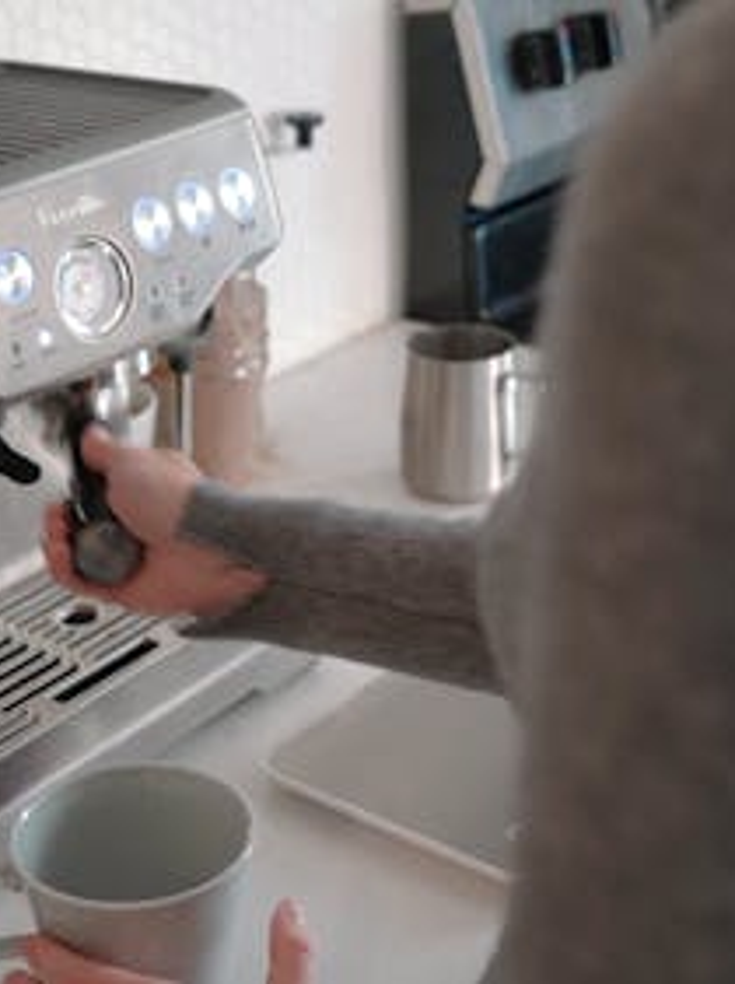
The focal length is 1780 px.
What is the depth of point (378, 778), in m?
0.91
